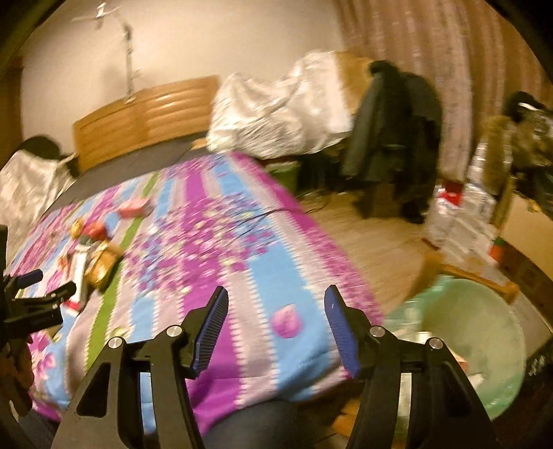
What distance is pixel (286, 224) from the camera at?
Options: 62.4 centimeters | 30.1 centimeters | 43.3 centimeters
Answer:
43.3 centimeters
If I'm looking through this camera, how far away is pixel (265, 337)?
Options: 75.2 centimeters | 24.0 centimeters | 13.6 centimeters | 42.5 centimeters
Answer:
24.0 centimeters
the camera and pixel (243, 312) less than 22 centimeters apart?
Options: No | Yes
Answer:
No
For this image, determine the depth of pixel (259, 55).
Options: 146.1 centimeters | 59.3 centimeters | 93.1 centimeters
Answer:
146.1 centimeters
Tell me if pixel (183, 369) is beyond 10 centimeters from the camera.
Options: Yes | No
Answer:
No
